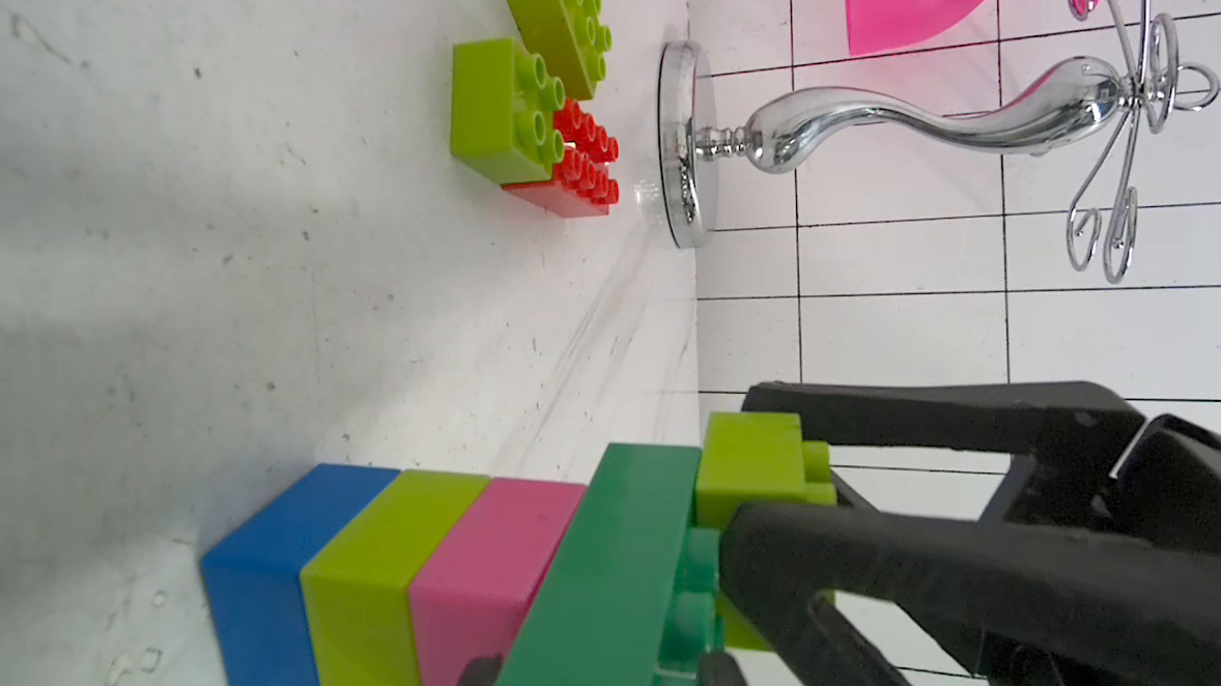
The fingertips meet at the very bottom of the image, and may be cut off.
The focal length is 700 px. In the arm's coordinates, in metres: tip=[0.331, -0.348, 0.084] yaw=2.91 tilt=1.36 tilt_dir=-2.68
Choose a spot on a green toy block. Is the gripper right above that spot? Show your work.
Green toy block: at (358, 577)
Where the gripper would land: (326, 658)
Error right in the image ≈ 0.002 m
Error up in the image ≈ 0.011 m
Image right, in the arm's axes = (cos(yaw), sin(yaw)) = (cos(2.91), sin(2.91)) = (-0.973, 0.230)
Image up, in the arm's axes = (-sin(yaw), cos(yaw)) = (-0.230, -0.973)
Move = error right * image right + error up * image up = 0.002 * (-0.973, 0.230) + 0.011 * (-0.230, -0.973) = (-0.004, -0.010) m
Goal = tip + move = (0.331, -0.348) + (-0.004, -0.010) = (0.327, -0.358) m
Length of the move = sqrt((-0.004)^2 + (-0.010)^2) = 0.011 m
Lined up (within 0.02 m)? 0.011 < 0.02, so yes
